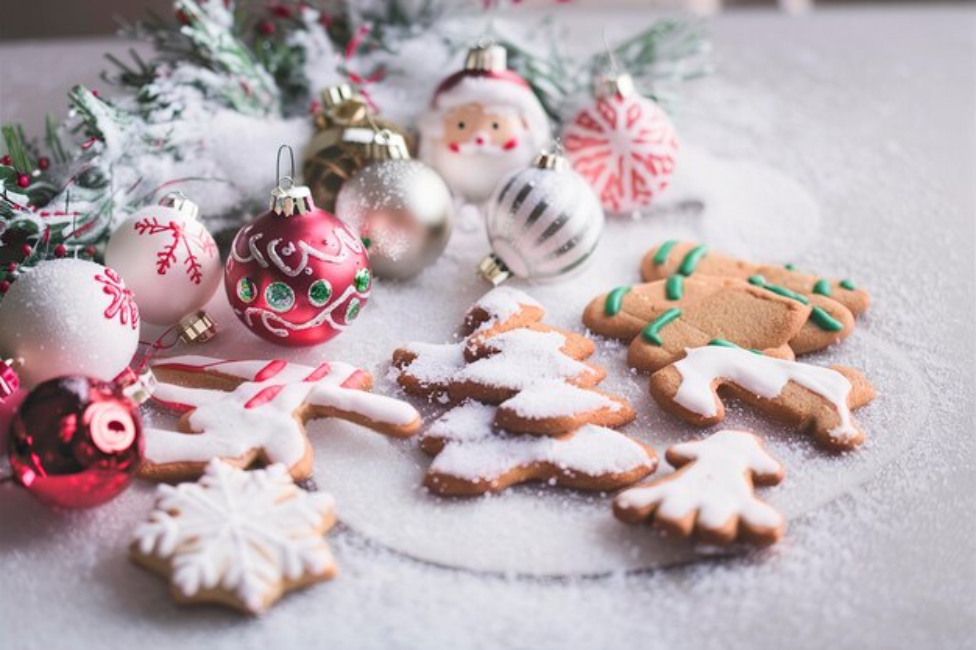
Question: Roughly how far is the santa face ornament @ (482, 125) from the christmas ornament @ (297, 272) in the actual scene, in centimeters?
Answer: 16 cm.

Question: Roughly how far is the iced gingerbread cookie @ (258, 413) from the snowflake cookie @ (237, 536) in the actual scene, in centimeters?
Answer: 7 cm.

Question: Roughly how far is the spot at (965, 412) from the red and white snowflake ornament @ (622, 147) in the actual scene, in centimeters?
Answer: 22 cm.

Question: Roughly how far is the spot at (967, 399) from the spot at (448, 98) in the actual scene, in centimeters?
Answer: 29 cm.

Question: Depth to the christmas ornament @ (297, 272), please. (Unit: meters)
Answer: 0.71 m.

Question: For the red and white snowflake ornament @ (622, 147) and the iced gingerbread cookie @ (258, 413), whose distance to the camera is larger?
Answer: The red and white snowflake ornament.

